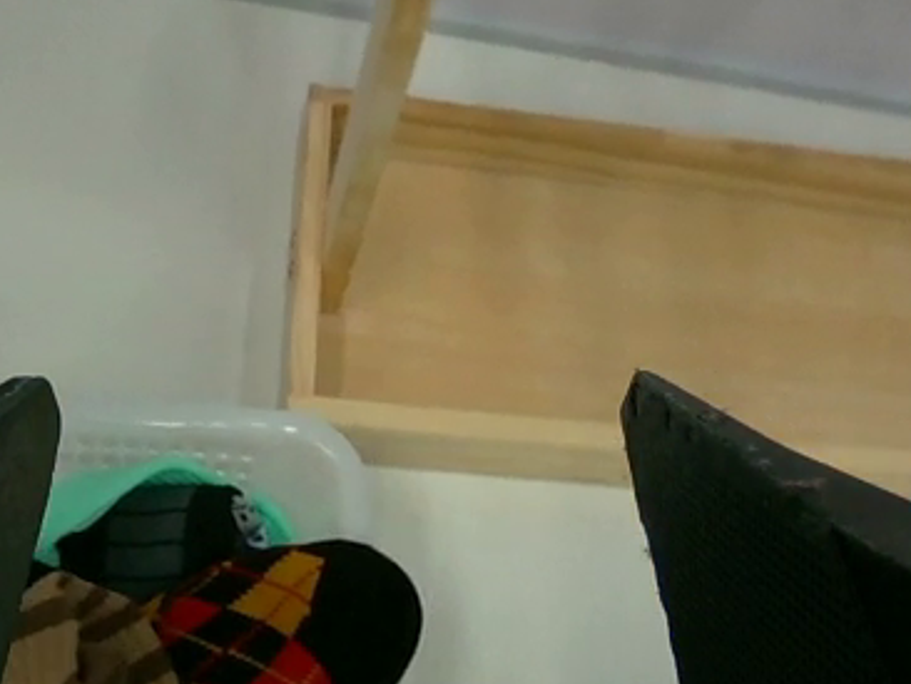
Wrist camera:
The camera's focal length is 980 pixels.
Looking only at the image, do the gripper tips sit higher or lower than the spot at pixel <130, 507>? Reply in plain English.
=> The gripper tips are higher in the image.
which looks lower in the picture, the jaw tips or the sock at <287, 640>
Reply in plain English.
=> In the picture, the sock at <287, 640> appears lower than the jaw tips.
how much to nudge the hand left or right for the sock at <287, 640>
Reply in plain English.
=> 1.6 centimeters to the left to line up with the sock at <287, 640>.
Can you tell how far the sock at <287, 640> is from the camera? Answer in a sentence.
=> That's 39.6 centimeters.
